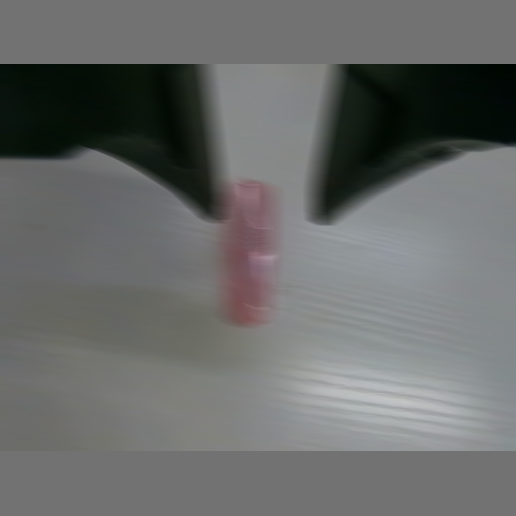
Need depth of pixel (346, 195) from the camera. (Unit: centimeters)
10.8 centimetres

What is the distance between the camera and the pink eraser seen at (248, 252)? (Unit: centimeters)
18.5 centimetres

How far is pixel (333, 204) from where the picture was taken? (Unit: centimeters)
11.7 centimetres

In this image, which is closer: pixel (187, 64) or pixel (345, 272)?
pixel (187, 64)

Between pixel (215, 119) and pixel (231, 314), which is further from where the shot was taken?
pixel (215, 119)

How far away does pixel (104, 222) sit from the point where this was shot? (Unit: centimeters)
19.3 centimetres

